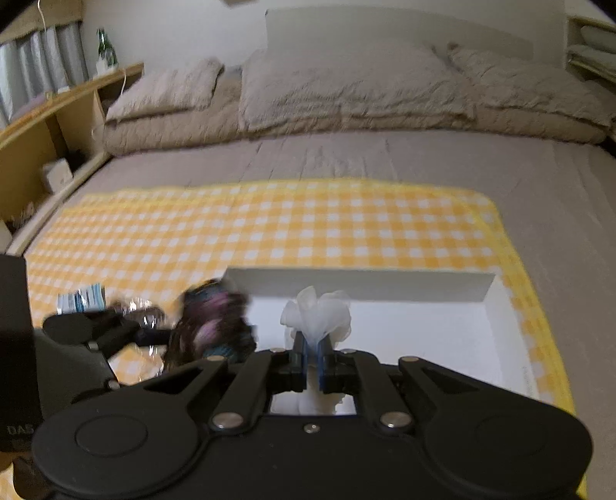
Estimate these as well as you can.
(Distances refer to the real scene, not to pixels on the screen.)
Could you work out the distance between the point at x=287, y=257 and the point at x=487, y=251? Estimated: 29.7 centimetres.
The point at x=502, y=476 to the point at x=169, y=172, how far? Roughly 78.3 centimetres.
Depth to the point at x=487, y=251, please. Close to 37.4 centimetres.
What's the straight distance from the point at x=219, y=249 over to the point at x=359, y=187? 26.5 centimetres
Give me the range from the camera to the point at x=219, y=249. Roughly 42.2 centimetres.
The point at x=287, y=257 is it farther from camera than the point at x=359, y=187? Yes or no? no
